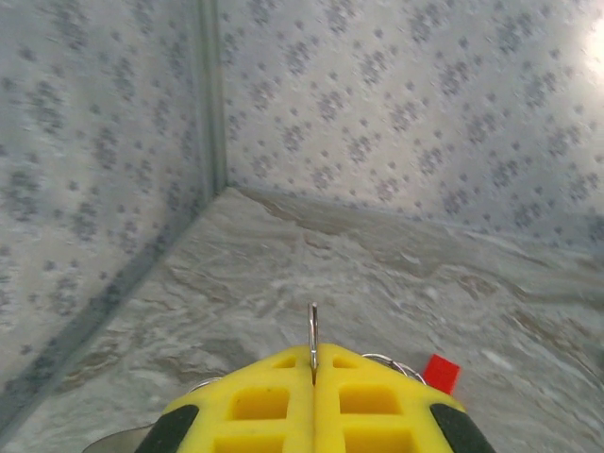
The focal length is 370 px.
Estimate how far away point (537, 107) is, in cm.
52.1
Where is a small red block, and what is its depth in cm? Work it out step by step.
Pixel: (441, 375)
Opposite edges: (427, 367), (456, 380)
Size in the image = √((456 - 427)² + (380 - 367)²) = 32 px
Physical size ≈ 2.9 cm
Distance from the camera = focal length × physical size / size in the image = 370 × 2.9 / 32 = 33.5 cm
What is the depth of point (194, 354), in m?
0.396
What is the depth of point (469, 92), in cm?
53.2
